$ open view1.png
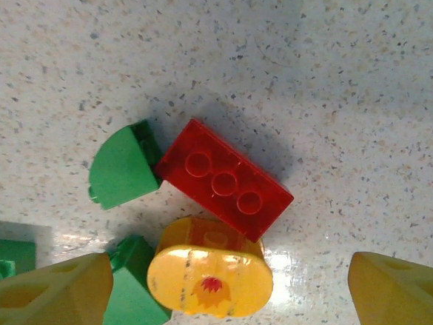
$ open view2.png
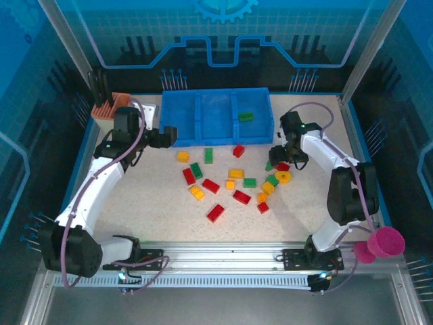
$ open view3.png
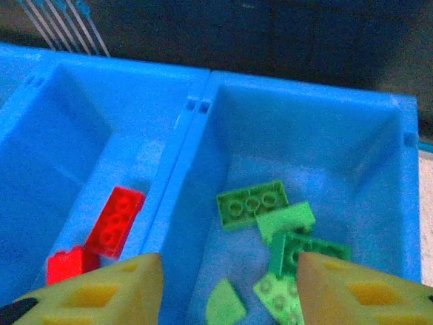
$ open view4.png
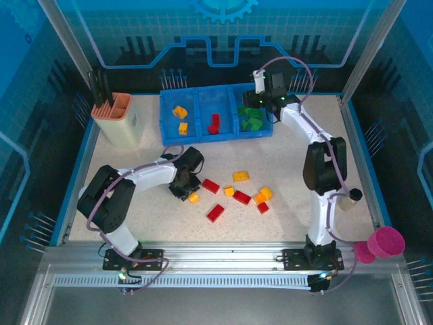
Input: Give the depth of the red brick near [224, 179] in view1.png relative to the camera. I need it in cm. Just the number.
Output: 14.3
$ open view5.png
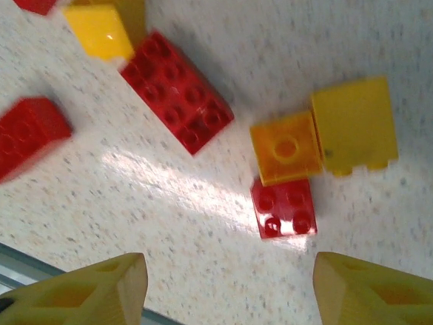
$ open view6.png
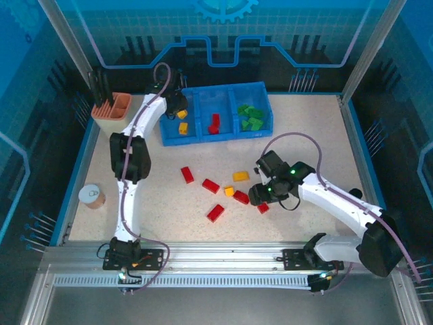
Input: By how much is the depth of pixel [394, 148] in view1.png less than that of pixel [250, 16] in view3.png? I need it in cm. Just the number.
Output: 10.8
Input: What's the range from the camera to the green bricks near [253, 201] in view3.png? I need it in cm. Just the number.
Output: 27.5
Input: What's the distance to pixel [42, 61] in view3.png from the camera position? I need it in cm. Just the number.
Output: 26.6
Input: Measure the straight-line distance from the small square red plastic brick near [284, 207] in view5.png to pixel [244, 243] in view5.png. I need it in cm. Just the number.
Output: 4.4
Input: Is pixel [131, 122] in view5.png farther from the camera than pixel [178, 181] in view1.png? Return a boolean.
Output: True
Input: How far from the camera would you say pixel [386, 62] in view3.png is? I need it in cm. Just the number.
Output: 25.2
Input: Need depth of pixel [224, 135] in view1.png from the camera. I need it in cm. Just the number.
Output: 15.9
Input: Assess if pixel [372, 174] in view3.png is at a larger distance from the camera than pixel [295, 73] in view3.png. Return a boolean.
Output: False
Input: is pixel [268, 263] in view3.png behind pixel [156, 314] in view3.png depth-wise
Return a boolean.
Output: True
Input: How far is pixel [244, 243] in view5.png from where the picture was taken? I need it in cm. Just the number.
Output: 18.7
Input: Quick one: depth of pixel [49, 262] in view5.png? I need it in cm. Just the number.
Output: 23.0
